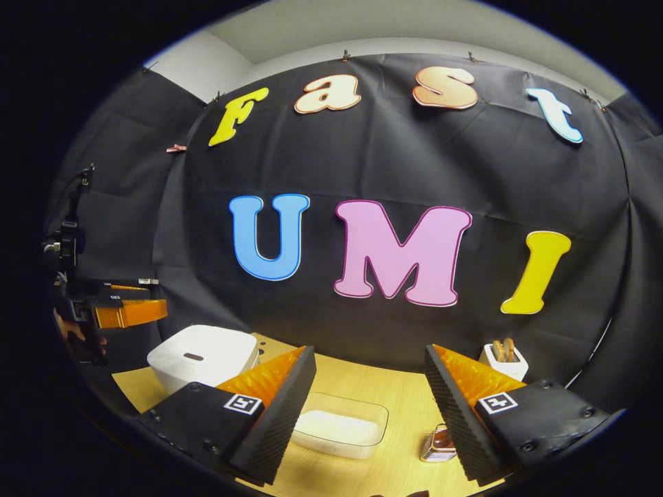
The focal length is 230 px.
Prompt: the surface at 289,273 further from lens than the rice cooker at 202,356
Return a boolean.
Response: true

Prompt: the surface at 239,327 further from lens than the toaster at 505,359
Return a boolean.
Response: true

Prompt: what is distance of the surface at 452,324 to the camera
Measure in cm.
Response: 54.9 cm

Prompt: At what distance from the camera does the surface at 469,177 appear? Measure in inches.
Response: 18.4 in

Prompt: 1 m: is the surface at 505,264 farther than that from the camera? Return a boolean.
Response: false

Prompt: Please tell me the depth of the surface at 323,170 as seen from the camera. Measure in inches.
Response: 23.4 in

